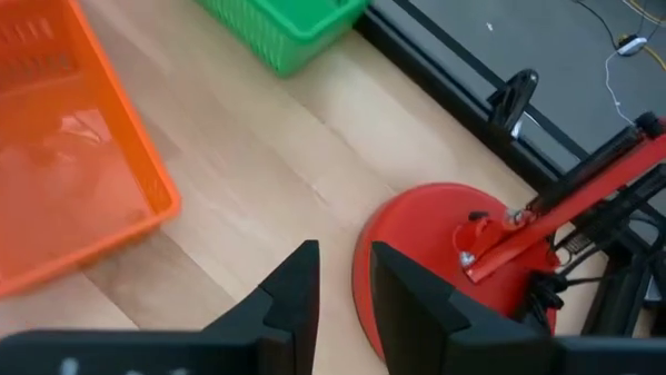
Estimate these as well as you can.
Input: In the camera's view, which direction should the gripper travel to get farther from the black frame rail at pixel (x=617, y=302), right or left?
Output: Left.
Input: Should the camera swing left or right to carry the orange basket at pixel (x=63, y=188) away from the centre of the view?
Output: Right.
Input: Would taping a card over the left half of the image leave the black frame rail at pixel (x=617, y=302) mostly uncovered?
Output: Yes.
